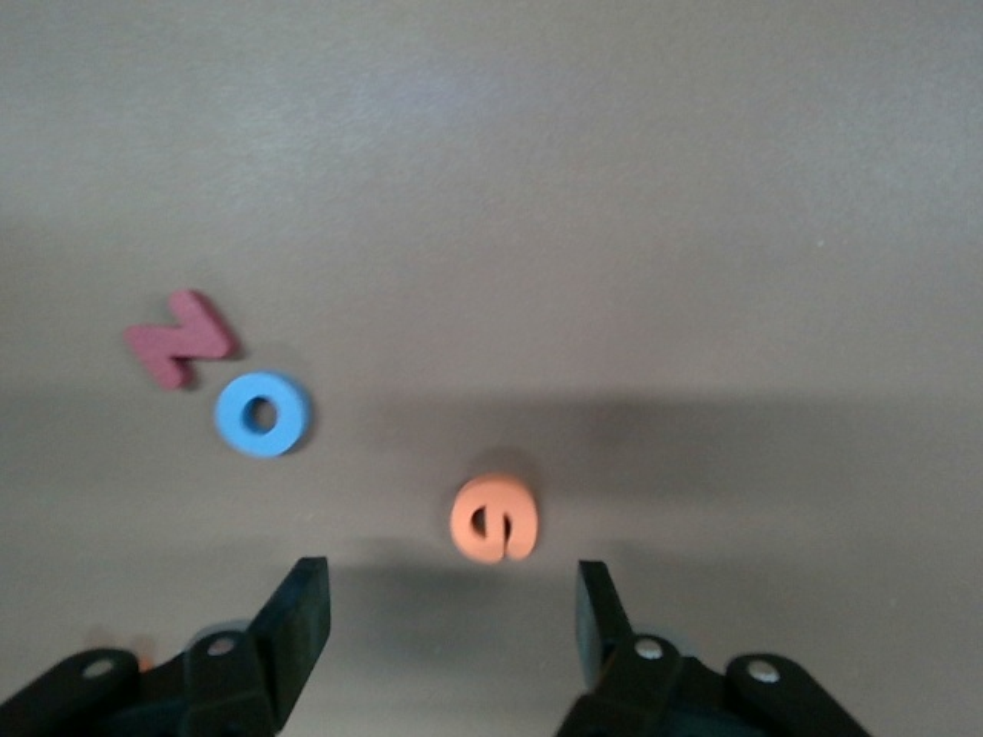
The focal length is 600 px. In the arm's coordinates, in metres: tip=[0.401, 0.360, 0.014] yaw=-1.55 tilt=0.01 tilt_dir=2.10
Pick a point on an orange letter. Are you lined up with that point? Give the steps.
Orange letter: at (496, 498)
Spot straight below the gripper: (461, 550)
Gap right in the image ≈ 0.011 m
Gap up in the image ≈ 0.020 m
Image right, in the arm's axes = (cos(yaw), sin(yaw)) = (cos(-1.55), sin(-1.55)) = (0.021, -1.000)
Image up, in the arm's axes = (-sin(yaw), cos(yaw)) = (1.000, 0.021)
Move = gap right × image right + gap up × image up = 0.011 × (0.021, -1.000) + 0.020 × (1.000, 0.021) = (0.020, -0.011) m
Target = tip + move = (0.401, 0.360) + (0.020, -0.011) = (0.421, 0.349) m
Length of the move = √(0.020² + (-0.011)²) = 0.023 m
Lined up (within 0.02 m)? 0.023 ≥ 0.02, so no
